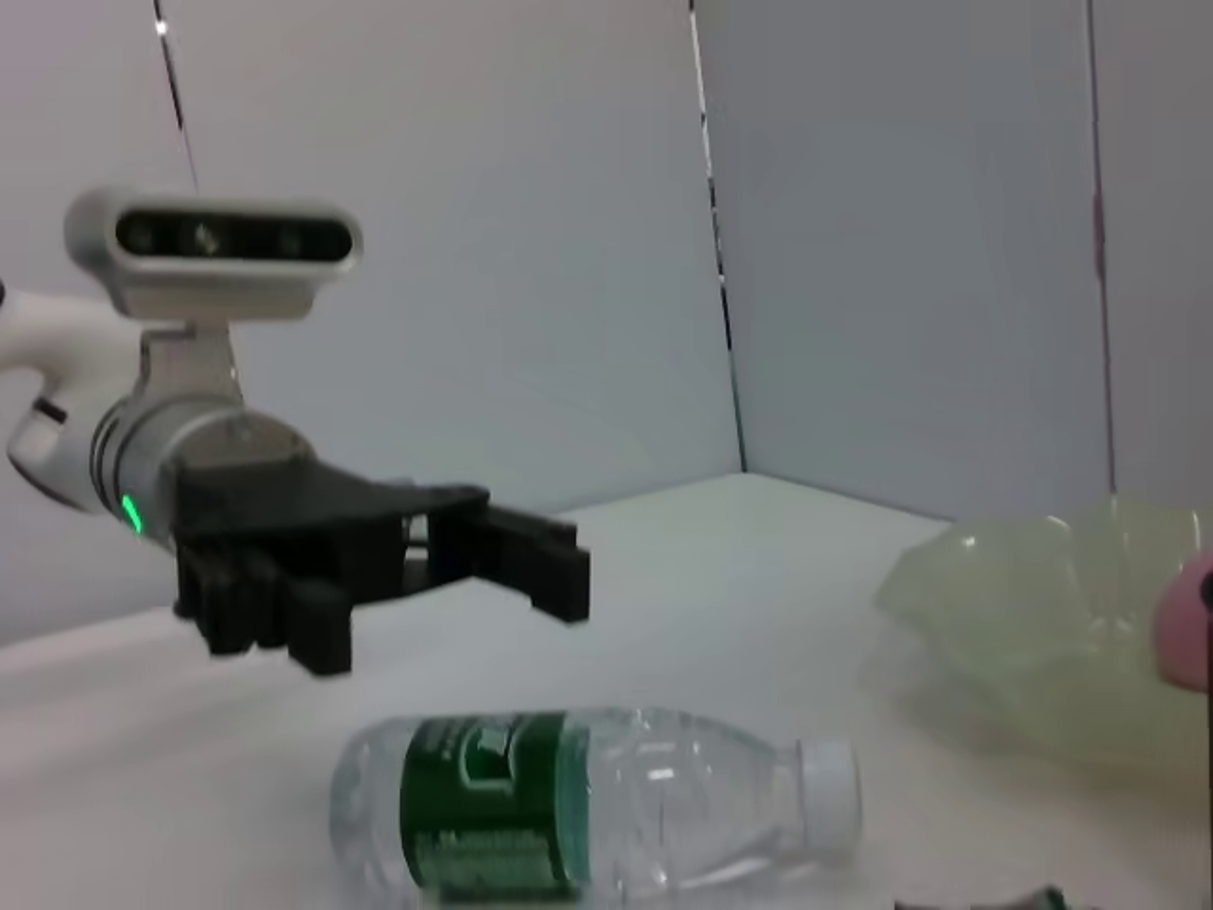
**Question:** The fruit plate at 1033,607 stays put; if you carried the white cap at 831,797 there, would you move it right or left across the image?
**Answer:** right

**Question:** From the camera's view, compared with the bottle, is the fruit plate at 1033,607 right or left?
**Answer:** right

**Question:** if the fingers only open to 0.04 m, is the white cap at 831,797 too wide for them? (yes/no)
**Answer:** no

